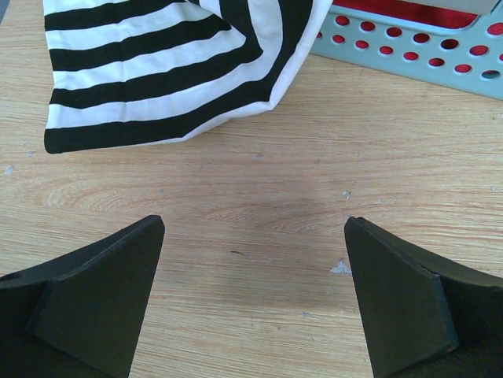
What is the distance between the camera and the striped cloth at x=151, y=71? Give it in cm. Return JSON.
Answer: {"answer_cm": 22.1}
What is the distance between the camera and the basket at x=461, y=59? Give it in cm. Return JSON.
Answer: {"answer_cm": 16.8}
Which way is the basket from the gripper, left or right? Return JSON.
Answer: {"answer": "right"}
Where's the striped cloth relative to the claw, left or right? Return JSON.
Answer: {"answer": "left"}
